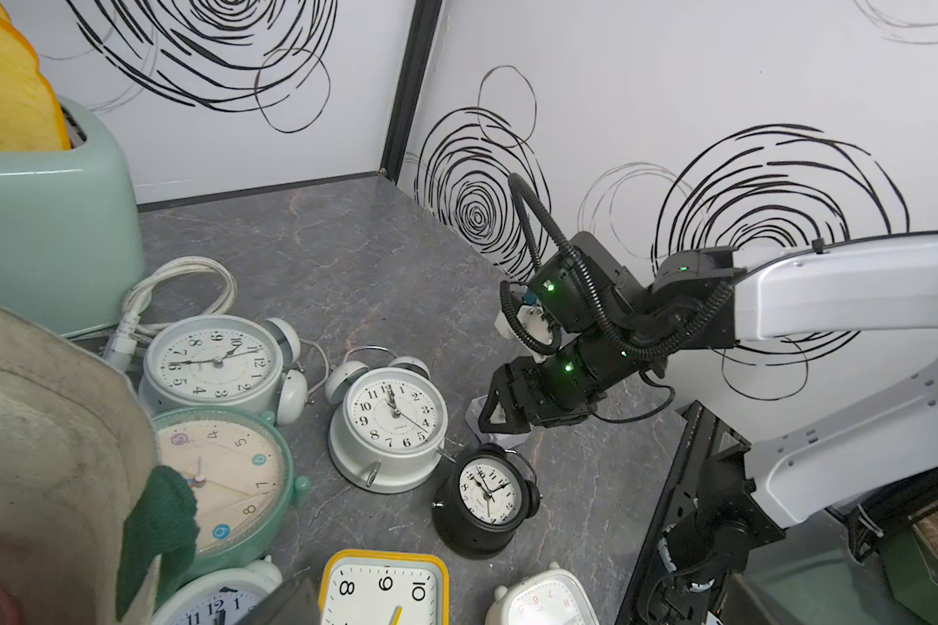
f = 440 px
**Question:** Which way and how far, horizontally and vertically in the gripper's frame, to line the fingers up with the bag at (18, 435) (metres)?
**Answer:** 0.252 to the left, then 0.049 down

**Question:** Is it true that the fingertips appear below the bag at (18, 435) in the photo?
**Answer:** yes

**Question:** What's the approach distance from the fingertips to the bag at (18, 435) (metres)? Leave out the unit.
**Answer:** 0.114

